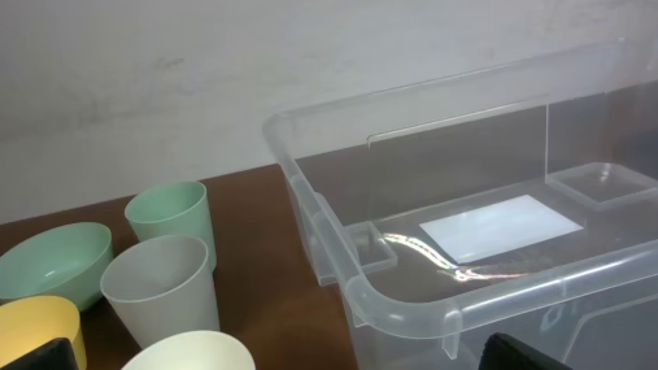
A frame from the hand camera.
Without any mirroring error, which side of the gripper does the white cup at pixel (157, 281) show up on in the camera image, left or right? left
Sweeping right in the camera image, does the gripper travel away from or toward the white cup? away from
